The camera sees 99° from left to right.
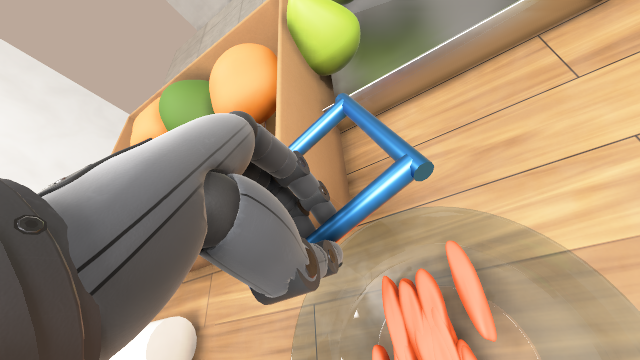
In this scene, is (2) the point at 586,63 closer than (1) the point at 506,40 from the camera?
Yes

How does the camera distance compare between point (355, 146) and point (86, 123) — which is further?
point (86, 123)

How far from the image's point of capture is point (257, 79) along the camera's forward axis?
61.2 cm

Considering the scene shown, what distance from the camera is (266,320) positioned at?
1.762 ft

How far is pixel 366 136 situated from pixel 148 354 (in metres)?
0.611

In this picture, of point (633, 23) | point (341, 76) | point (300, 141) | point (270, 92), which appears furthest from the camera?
point (341, 76)

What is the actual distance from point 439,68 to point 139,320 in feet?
1.963

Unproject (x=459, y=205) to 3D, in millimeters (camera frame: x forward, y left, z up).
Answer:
(433, -218, -40)

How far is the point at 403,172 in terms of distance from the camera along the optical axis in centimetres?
16.3

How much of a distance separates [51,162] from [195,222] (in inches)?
133.49

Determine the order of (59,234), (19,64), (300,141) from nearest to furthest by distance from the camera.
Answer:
1. (59,234)
2. (300,141)
3. (19,64)

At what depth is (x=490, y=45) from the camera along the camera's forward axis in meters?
0.502

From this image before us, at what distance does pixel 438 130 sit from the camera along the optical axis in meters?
0.513

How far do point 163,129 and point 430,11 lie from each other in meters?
0.757

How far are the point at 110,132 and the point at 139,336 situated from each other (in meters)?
3.239

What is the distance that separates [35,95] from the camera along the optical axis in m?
2.566

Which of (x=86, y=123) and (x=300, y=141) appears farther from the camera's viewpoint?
(x=86, y=123)

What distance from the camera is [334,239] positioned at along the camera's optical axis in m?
0.174

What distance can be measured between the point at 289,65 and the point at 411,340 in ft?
1.615

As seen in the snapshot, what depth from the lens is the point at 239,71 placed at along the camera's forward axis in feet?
2.007

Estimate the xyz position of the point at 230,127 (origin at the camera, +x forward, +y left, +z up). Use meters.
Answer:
(0.109, 0.035, 0.021)

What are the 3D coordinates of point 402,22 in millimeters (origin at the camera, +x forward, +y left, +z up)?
(705, -210, 401)

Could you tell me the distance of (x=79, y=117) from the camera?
281.7 centimetres
